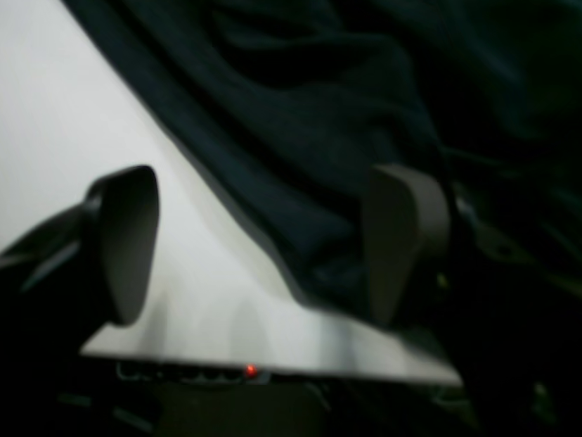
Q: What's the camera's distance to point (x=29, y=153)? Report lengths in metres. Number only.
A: 0.157
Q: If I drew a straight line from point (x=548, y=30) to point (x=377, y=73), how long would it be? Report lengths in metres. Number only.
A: 0.078
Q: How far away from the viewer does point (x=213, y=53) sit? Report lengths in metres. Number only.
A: 0.176
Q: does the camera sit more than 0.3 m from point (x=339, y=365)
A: no
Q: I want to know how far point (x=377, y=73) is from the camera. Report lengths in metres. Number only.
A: 0.159
